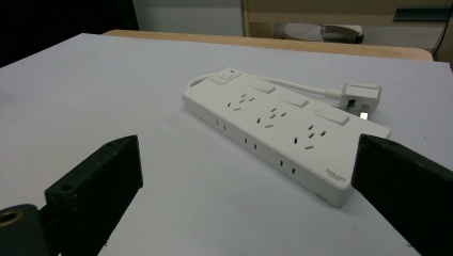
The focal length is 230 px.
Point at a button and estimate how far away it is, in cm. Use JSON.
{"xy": [333, 114], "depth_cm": 22.8}
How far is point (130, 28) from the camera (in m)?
1.548
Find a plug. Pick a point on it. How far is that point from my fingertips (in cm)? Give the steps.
Where the fingertips would meet: at (244, 141), depth: about 11.2 cm
Plug: at (360, 94), depth: about 24.1 cm
Forward = object depth - fingertip depth = 24.1 - 11.2 = 12.9 cm
Right of the fingertips: about 13.2 cm
Down from the fingertips: about -4.1 cm
Total distance = sqrt(forward^2 + right^2 + down^2) = sqrt(12.9^2 + 13.2^2 + (-4.1)^2) = 18.9 cm
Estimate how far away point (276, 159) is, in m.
0.211
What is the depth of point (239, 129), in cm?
23.3
